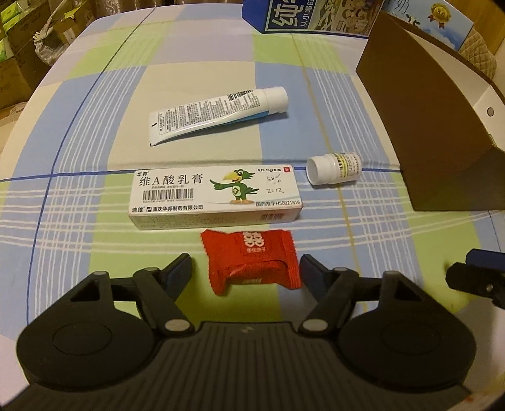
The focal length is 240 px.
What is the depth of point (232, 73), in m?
0.267
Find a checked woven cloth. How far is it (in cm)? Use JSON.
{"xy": [95, 126], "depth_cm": 21.3}
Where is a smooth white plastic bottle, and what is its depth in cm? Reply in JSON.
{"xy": [335, 172], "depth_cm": 19.3}
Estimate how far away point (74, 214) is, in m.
0.171
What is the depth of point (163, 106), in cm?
23.3
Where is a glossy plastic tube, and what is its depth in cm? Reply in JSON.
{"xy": [218, 115], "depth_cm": 21.3}
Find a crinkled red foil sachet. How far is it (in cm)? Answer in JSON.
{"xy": [252, 262], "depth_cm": 15.2}
